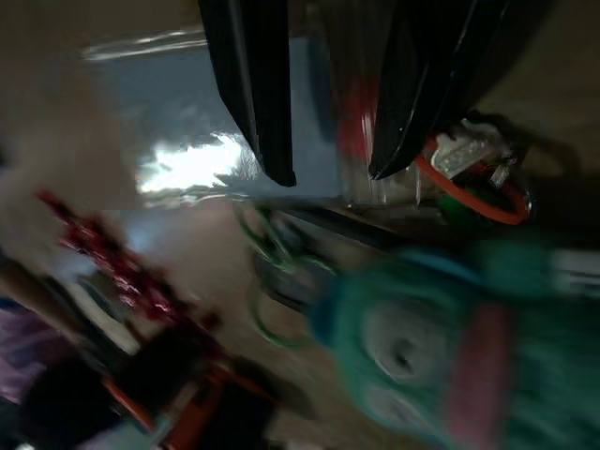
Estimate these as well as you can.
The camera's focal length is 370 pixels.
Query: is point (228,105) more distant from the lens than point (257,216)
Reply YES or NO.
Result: NO.
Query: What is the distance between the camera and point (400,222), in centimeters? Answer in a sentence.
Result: It's roughly 14.9 centimetres from the lens.
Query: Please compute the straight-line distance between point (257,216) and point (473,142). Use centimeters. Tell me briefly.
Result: About 11.1 centimetres apart.
